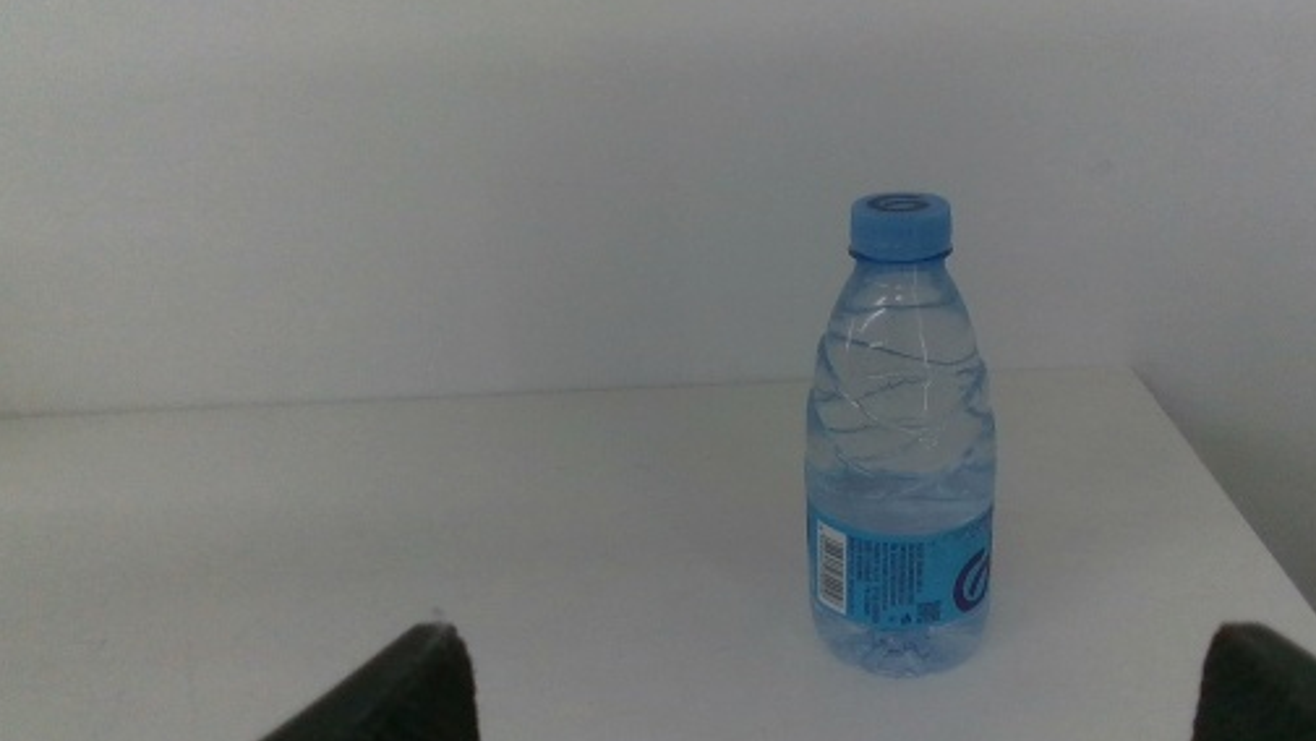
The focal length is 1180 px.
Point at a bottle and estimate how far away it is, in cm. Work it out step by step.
Location: (896, 473)
Edges: (808, 434), (993, 434)
Span in pixels = 993 - 808 = 185 px
Real span: about 6.3 cm
Depth = focal length * real span / span in pixels = 1180 * 6.3 / 185 = 40.2 cm
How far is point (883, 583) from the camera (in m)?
0.404
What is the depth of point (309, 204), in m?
0.606
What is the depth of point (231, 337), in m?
0.637
